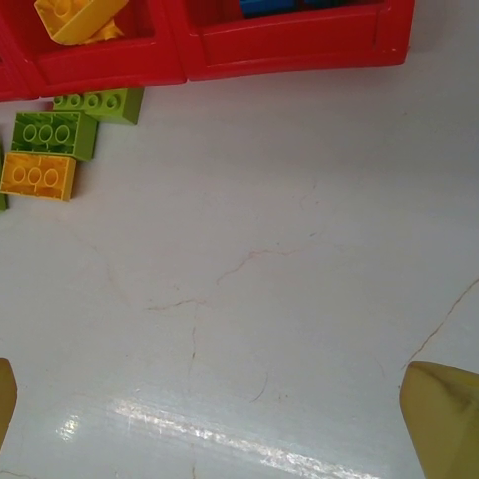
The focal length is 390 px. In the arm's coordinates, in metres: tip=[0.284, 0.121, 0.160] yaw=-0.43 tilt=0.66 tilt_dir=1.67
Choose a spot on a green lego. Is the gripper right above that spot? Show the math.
Green lego: at (41, 132)
Where the gripper would land: (299, 318)
Gap right in the picture ≈ -0.182 m
Gap up in the picture ≈ 0.130 m
Picture right, in the arm's axes = (cos(yaw), sin(yaw)) = (cos(-0.43), sin(-0.43)) = (0.909, -0.417)
Picture up, in the arm's axes = (-sin(yaw), cos(yaw)) = (0.417, 0.909)
Move = gap right × picture right + gap up × picture up = -0.182 × (0.909, -0.417) + 0.130 × (0.417, 0.909) = (-0.111, 0.194) m
New position = tip + move = (0.284, 0.121) + (-0.111, 0.194) = (0.173, 0.315) m
Length of the move = √((-0.111)² + 0.194²) = 0.224 m
Lined up (within 0.02 m)? 0.224 ≥ 0.02, so no
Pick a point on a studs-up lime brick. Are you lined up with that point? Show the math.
Studs-up lime brick: at (117, 105)
Where the gripper would land: (299, 318)
Gap right in the picture ≈ -0.114 m
Gap up in the picture ≈ 0.139 m
Picture right, in the arm's axes = (cos(yaw), sin(yaw)) = (cos(-0.43), sin(-0.43)) = (0.909, -0.417)
Picture up, in the arm's axes = (-sin(yaw), cos(yaw)) = (0.417, 0.909)
Move = gap right × picture right + gap up × picture up = -0.114 × (0.909, -0.417) + 0.139 × (0.417, 0.909) = (-0.046, 0.174) m
New position = tip + move = (0.284, 0.121) + (-0.046, 0.174) = (0.238, 0.295) m
Length of the move = √((-0.046)² + 0.174²) = 0.180 m
Lined up (within 0.02 m)? 0.180 ≥ 0.02, so no
